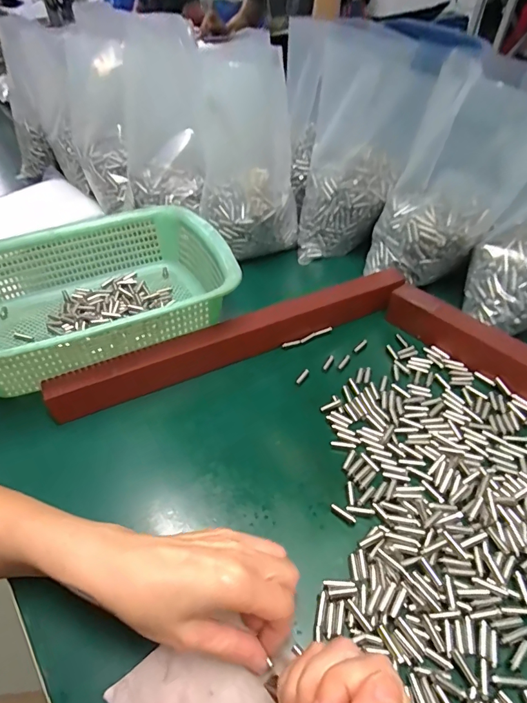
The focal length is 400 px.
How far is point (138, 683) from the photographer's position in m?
0.22

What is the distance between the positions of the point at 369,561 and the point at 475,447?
14.4 cm

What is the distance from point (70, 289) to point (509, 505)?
1.684 ft

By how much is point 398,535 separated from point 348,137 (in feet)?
1.45

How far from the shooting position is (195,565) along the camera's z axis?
0.21 meters

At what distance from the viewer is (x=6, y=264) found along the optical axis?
59.4 cm

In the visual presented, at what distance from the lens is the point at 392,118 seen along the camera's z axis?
1.594ft

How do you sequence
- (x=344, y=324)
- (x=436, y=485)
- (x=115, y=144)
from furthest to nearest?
1. (x=115, y=144)
2. (x=344, y=324)
3. (x=436, y=485)

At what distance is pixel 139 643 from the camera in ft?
0.77

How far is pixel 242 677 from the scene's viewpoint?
0.23m

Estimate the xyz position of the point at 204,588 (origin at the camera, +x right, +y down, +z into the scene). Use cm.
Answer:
(-3.2, 13.0, 20.5)

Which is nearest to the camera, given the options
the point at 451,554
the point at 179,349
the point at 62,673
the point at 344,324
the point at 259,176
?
the point at 62,673

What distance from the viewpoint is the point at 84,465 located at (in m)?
0.36

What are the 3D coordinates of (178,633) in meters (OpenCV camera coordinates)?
(-0.047, 0.156, 0.203)

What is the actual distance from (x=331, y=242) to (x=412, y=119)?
153mm

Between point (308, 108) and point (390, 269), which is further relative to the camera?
point (308, 108)

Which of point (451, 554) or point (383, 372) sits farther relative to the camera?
point (383, 372)

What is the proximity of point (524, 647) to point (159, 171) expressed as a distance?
2.064ft

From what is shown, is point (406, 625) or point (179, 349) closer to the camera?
point (406, 625)

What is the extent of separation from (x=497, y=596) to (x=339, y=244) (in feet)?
1.44

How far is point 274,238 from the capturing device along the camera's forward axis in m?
0.56

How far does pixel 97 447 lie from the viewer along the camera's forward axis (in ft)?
1.22

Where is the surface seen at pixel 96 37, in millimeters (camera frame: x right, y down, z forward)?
(-250, -458, 631)
